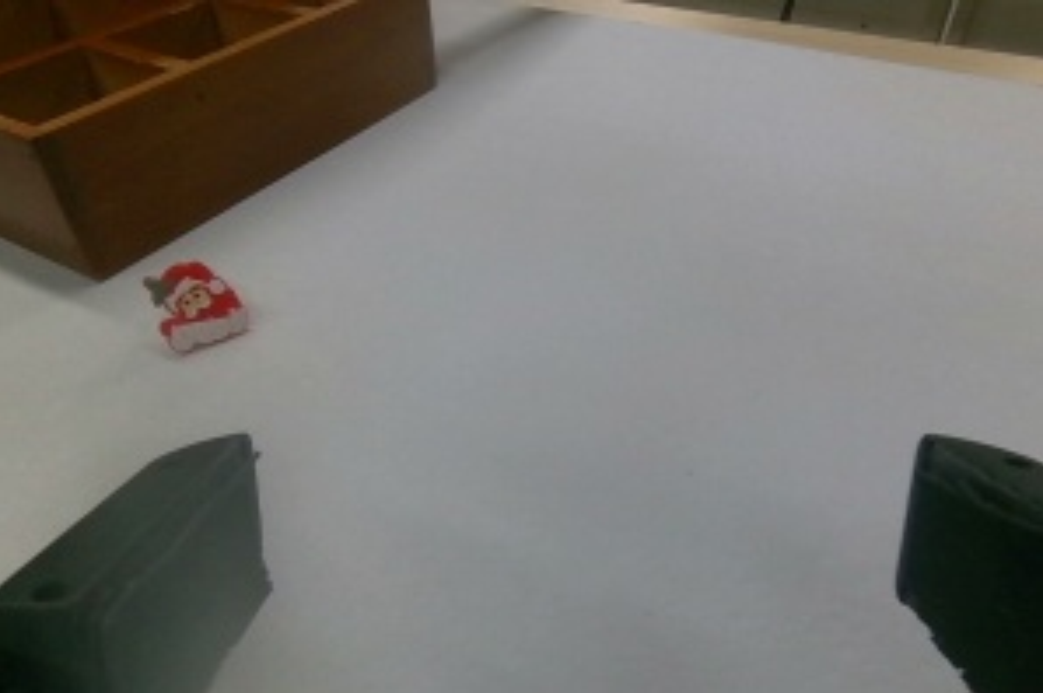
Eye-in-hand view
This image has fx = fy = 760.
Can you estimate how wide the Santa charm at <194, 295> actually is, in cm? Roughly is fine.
2 cm.
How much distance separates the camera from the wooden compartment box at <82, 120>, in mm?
232 mm.
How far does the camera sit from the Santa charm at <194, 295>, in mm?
221 mm.
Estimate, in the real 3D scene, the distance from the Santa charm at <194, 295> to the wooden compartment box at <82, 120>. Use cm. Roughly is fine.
7 cm.
